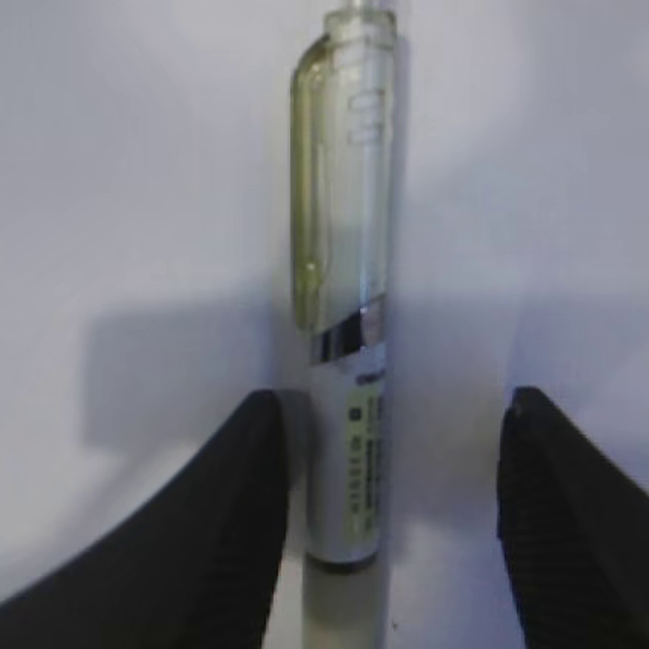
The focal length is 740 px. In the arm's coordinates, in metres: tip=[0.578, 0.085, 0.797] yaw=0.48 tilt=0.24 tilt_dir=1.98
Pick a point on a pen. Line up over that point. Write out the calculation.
Pen: pixel (345, 301)
Going straight down, the gripper lands at: (389, 411)
Gap right in the image: about -0.006 m
Gap up in the image: about 0.020 m
Image right, in the arm's axes = (cos(yaw), sin(yaw)) = (cos(0.48), sin(0.48)) = (0.887, 0.462)
Image up, in the arm's axes = (-sin(yaw), cos(yaw)) = (-0.462, 0.887)
Move = gap right * image right + gap up * image up = -0.006 * (0.887, 0.462) + 0.020 * (-0.462, 0.887) = (-0.015, 0.015) m
Goal = tip + move = (0.578, 0.085) + (-0.015, 0.015) = (0.563, 0.100) m
Distance to move = sqrt((-0.015)^2 + 0.015^2) = 0.021 m
Lined up before the move (within 0.02 m)? 0.021 >= 0.02, so no
